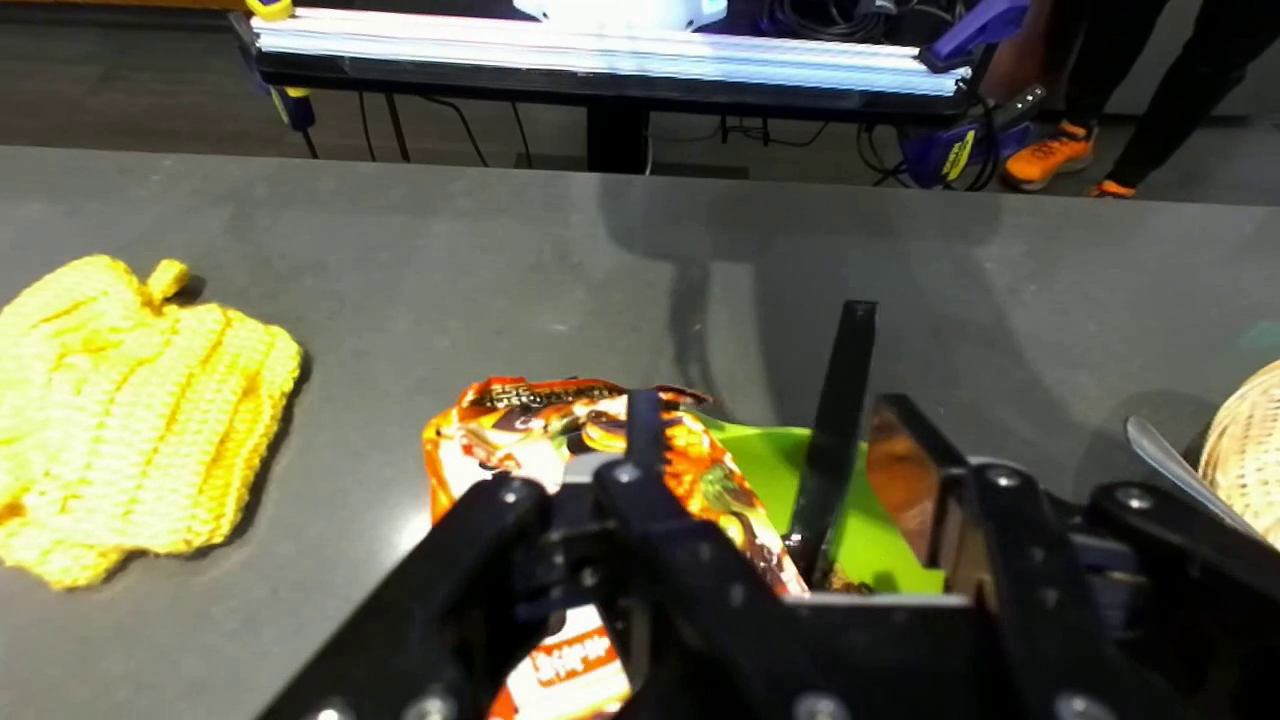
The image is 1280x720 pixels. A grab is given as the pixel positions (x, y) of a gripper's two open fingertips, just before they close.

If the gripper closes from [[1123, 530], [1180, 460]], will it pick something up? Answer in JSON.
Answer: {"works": true}

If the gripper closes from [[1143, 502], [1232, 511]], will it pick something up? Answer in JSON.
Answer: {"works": false, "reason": "finger_hits_object"}

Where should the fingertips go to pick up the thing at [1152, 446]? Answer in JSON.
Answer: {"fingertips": [[1074, 418], [1222, 551]]}

